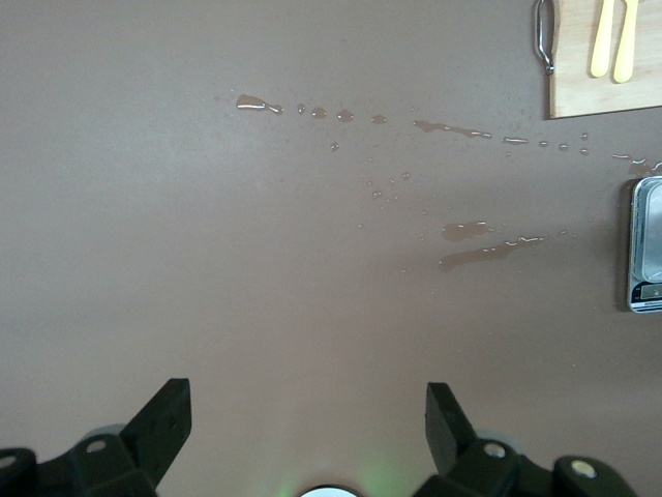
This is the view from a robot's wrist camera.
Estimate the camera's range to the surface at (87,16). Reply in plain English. Somewhere near 52.6 cm.
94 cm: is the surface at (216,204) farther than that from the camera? Nope.
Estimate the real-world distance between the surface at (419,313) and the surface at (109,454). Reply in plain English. 55.3 cm or so.
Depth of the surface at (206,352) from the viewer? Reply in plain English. It's about 63.6 cm away.
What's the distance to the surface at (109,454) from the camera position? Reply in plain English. It's roughly 10.6 cm from the lens.
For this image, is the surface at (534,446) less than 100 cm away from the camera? Yep.
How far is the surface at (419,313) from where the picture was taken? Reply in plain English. 62.3 cm.
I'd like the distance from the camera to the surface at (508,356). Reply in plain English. The camera is 63.9 cm from the surface at (508,356).
